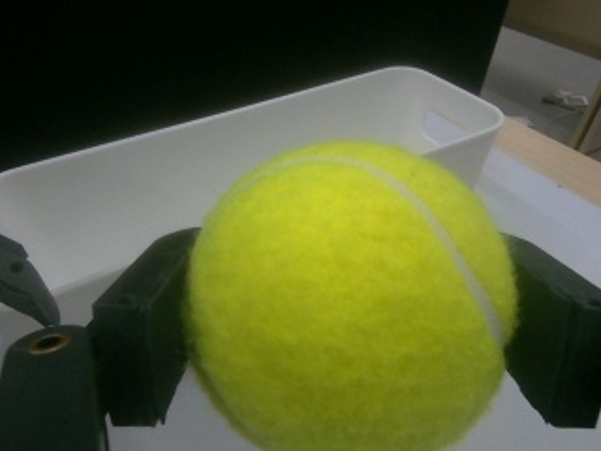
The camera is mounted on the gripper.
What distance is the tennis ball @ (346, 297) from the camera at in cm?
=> 6.6
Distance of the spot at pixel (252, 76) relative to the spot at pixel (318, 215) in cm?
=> 112.0
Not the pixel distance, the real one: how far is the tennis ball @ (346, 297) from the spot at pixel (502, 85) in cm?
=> 233.5
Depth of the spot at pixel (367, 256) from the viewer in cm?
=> 6.6
